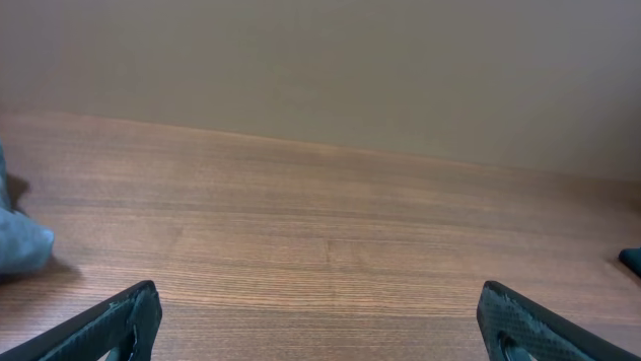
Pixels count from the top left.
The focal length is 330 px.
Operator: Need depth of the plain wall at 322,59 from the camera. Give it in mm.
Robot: 541 millimeters.
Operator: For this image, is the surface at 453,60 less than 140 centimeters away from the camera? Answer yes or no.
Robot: Yes.
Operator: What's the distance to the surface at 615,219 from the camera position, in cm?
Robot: 57.1 centimeters.
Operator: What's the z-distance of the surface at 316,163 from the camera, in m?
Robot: 0.553 meters.
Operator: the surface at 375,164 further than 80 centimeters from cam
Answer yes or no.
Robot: No.
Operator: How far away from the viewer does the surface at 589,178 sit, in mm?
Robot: 723 millimeters.
